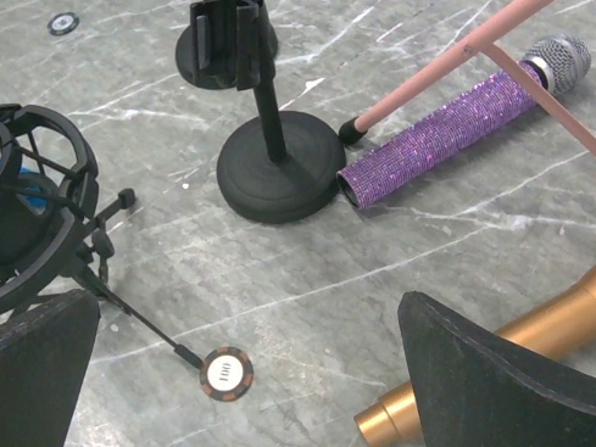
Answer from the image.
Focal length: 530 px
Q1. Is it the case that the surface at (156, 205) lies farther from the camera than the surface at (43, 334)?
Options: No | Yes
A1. Yes

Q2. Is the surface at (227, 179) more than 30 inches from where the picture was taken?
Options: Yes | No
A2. No

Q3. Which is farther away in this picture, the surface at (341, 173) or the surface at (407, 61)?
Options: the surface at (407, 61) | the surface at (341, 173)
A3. the surface at (407, 61)

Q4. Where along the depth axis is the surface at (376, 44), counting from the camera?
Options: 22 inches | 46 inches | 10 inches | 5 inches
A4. 22 inches

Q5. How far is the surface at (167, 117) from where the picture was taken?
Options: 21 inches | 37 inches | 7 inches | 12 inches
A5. 21 inches

